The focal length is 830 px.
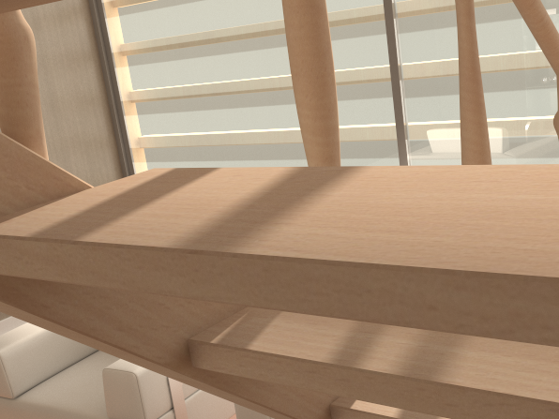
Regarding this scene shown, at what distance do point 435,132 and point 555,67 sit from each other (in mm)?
2612

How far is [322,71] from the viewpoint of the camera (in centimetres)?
99

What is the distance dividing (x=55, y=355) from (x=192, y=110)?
2293 millimetres

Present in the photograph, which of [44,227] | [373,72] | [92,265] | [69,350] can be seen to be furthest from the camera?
[373,72]

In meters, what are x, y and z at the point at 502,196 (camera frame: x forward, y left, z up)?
(0.47, -0.12, 0.01)

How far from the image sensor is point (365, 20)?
435 cm

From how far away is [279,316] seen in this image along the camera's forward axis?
83cm

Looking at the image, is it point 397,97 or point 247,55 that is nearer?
point 397,97

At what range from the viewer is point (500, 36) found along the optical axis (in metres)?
3.92

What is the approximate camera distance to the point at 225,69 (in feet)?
16.4

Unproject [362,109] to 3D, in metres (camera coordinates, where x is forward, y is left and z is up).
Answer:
(4.50, -0.44, 0.53)

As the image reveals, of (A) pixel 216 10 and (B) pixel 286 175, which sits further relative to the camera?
(A) pixel 216 10

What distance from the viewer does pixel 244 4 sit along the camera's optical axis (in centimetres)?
480

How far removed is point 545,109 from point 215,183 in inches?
138

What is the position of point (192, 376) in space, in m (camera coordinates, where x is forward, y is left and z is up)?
(0.81, 0.09, -0.16)

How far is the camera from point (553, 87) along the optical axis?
151 inches

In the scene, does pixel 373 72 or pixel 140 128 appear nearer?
pixel 373 72

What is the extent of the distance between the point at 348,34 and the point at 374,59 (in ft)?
0.66

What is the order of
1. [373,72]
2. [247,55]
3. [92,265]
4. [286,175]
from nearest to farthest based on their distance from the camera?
[92,265], [286,175], [373,72], [247,55]

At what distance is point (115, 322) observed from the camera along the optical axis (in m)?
0.73

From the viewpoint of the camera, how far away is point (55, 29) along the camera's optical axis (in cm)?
533

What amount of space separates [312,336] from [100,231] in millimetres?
290

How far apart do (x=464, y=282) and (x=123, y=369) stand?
2556mm
